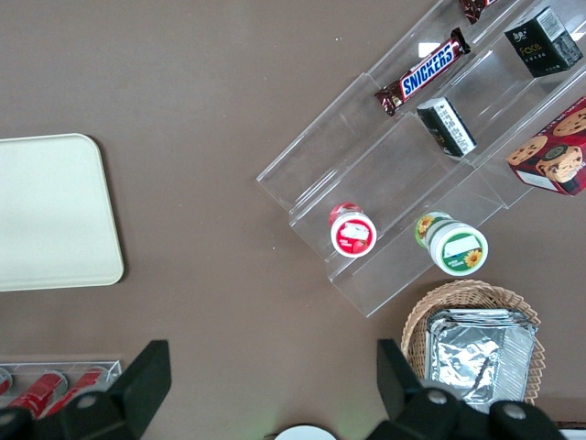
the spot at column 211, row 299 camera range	0.648 meters
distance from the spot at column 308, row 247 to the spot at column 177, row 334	0.291 meters
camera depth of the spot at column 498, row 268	0.616 meters
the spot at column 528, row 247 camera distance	0.607 meters
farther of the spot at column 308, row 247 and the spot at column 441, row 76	the spot at column 308, row 247
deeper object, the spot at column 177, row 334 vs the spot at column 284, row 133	the spot at column 177, row 334
